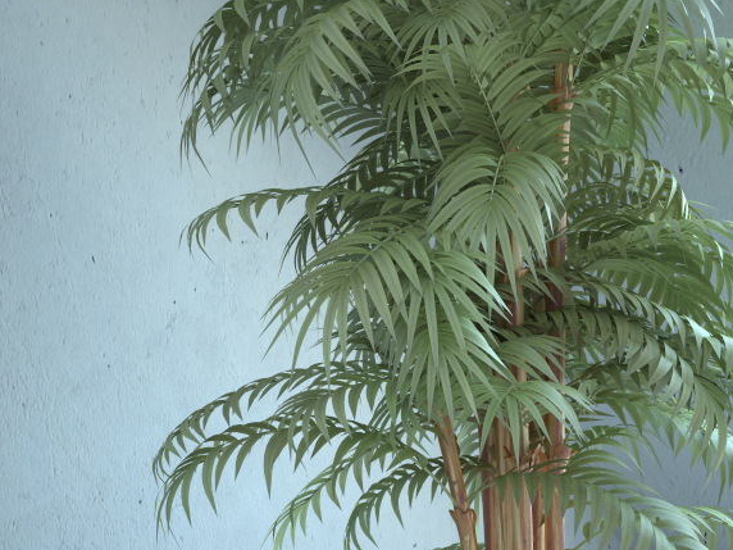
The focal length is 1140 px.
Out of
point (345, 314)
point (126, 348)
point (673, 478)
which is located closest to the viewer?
point (345, 314)

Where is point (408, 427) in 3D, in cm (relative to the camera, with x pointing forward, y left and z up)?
(142, -5, -19)

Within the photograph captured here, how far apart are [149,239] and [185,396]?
1.16ft

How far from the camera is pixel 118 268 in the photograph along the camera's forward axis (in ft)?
7.81

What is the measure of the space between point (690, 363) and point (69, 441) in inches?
50.6

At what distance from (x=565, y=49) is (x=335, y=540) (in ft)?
4.88

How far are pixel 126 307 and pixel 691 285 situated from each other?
123cm

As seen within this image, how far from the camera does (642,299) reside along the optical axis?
1.46 m

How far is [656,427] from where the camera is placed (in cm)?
150

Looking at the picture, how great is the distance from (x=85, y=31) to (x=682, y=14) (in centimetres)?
151

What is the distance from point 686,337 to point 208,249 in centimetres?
133

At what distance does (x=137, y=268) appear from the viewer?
2.41m

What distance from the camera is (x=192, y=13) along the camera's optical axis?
2579 millimetres

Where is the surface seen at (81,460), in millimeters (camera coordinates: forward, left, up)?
(2275, 584, -380)

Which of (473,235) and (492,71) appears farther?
(492,71)

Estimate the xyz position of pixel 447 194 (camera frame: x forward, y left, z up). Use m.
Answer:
(1.32, -0.09, 0.09)

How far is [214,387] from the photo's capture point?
2512 mm

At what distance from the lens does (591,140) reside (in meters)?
1.85

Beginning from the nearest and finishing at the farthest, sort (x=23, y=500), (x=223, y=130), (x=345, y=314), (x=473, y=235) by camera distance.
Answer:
(x=345, y=314), (x=473, y=235), (x=23, y=500), (x=223, y=130)

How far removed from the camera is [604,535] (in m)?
1.33

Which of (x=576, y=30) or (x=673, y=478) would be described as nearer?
(x=576, y=30)

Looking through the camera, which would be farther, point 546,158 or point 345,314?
point 546,158

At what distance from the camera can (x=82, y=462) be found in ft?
7.47
